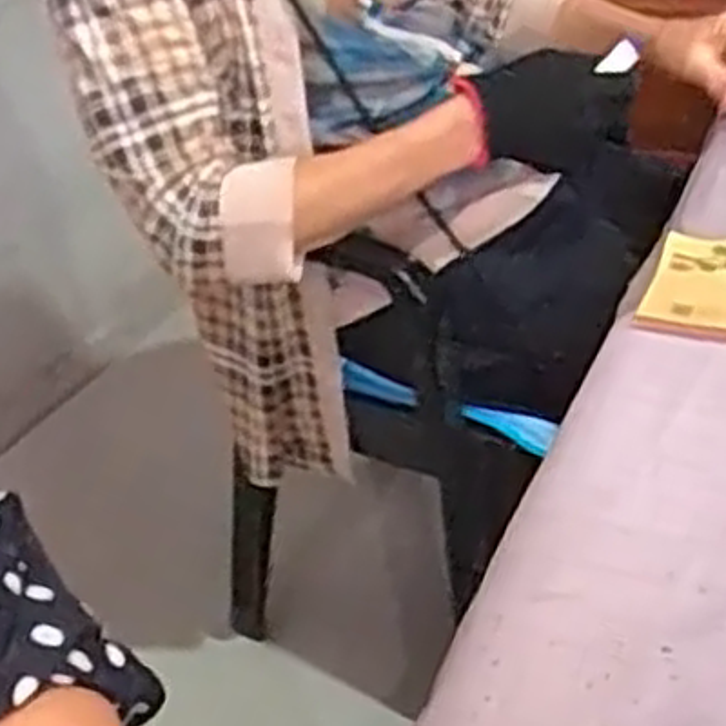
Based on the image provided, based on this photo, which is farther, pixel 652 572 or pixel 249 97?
pixel 249 97

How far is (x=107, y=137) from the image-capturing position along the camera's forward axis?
89.3cm

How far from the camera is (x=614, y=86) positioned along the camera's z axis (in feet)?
3.017

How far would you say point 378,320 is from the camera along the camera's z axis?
1.015m

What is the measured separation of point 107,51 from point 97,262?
0.825 meters

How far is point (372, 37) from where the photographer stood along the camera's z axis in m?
0.983

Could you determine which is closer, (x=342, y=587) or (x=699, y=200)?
(x=699, y=200)

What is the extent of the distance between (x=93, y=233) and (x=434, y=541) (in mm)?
627

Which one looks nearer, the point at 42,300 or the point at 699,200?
the point at 699,200

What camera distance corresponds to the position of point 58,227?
1.645 m

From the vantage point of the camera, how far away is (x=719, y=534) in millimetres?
531

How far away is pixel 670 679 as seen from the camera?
455 mm

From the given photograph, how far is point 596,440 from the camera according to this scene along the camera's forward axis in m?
0.597

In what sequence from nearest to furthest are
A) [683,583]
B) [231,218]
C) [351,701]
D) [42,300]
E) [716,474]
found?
[683,583] < [716,474] < [231,218] < [351,701] < [42,300]

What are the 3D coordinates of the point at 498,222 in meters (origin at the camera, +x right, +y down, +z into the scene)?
(0.114, -0.117, 1.022)

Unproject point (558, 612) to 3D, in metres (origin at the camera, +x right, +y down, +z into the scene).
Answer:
(0.081, 0.103, 0.489)

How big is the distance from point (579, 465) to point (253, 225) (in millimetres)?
378

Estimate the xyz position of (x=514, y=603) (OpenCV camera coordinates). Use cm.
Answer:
(6.3, 10.0, 49.3)

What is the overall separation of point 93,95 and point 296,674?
61.4cm

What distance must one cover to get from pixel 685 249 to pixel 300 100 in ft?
1.090

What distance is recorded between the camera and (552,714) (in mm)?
446

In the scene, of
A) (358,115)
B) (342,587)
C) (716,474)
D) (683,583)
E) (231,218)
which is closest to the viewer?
(683,583)

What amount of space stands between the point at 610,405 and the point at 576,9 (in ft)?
2.031
